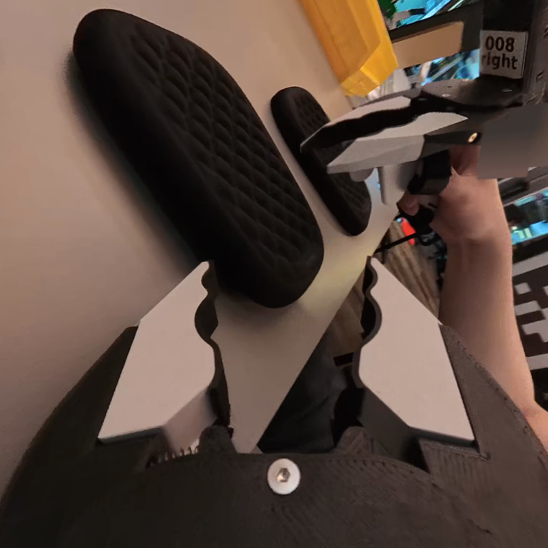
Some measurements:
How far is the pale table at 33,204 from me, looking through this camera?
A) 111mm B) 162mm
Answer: A)
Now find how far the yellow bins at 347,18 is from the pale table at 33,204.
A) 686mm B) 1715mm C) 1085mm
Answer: A)
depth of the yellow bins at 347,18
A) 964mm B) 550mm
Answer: B)
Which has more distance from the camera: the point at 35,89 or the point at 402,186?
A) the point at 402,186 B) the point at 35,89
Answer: A)
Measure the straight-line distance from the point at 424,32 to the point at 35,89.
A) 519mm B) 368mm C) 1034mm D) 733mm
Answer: C)
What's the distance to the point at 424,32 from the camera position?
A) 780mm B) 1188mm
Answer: A)
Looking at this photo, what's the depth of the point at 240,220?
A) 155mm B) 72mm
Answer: A)
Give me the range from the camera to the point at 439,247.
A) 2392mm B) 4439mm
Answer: B)
